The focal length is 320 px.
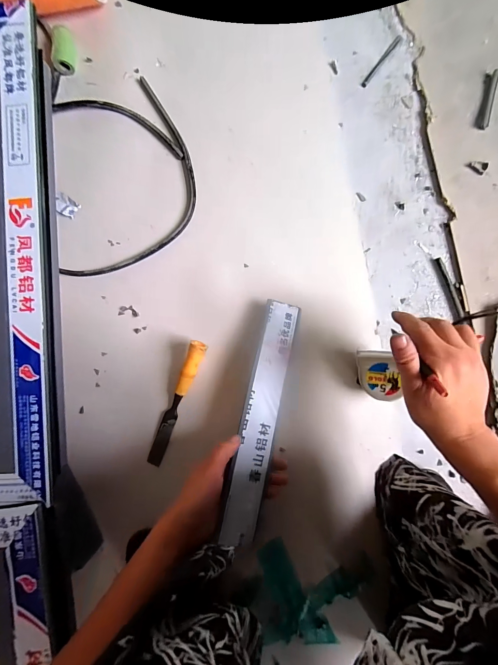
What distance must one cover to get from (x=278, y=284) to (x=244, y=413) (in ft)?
0.643

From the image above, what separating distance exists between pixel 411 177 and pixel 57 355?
0.559 m

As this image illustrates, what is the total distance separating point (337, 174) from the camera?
484 millimetres

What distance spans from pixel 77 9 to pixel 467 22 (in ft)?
1.948

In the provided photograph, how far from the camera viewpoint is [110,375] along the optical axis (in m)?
0.493

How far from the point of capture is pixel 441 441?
1.028ft

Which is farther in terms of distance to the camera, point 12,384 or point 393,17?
point 393,17

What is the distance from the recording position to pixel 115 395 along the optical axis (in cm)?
49.5

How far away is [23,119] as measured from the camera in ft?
1.188

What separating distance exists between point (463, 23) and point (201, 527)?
2.584 ft

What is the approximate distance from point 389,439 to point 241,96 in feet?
1.842

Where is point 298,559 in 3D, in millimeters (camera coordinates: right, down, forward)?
(71, 325, 458)

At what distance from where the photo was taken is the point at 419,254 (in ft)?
1.548

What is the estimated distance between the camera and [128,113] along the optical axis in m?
0.492

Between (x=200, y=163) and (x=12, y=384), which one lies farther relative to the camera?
(x=200, y=163)

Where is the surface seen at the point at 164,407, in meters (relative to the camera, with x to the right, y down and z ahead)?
(-0.127, 0.113, 0.481)

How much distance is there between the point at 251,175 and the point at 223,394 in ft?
1.100

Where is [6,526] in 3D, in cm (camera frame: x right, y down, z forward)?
(-25.8, 20.6, 33.9)

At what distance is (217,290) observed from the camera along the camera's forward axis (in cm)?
48.1

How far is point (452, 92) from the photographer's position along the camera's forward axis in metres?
0.474
